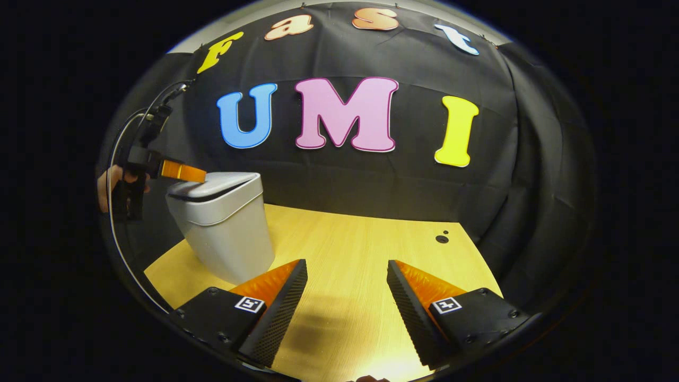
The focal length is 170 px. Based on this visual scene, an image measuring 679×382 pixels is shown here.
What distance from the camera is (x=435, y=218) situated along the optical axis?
0.718 meters

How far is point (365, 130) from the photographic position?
0.547 meters

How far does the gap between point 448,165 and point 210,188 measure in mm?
753

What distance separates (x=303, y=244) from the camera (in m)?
0.560

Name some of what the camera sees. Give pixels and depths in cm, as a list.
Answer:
- white garbage bin (228, 233): 26.4 cm
- desktop (350, 250): 54.8 cm
- black cloth wall (339, 175): 65.8 cm

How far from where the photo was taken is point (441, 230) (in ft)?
2.220

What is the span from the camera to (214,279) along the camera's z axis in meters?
0.332

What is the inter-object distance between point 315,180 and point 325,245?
29.5 cm

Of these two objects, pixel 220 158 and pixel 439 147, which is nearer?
pixel 439 147

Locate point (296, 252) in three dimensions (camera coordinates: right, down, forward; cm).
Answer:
(-14.9, 21.0, 51.7)

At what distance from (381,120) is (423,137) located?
0.169m

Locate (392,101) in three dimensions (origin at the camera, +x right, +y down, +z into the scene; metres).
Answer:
(0.174, -0.371, 0.487)

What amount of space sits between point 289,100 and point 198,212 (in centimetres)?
53.5

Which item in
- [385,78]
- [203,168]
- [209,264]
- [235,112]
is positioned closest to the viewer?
[209,264]

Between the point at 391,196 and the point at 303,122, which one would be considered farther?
the point at 391,196

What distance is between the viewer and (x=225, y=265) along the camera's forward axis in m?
0.282

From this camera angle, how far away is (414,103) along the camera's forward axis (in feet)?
1.568

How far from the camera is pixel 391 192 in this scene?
2.211 feet
